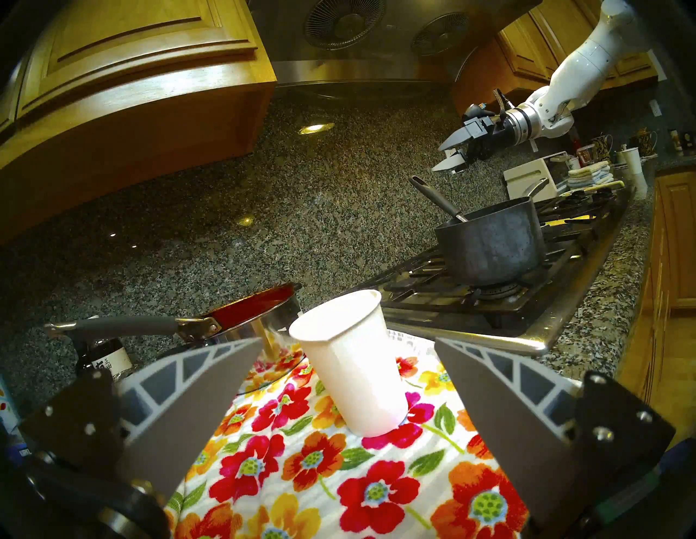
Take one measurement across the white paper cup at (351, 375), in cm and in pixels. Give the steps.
Real size ~ 12.8 cm
Opposite edges: (331, 299), (368, 437)
Size in the image = sqrt((368 - 331)**2 + (437 - 299)**2) = 143 px
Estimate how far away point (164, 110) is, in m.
0.36
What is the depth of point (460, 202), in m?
1.02
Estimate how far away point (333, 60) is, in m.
0.70
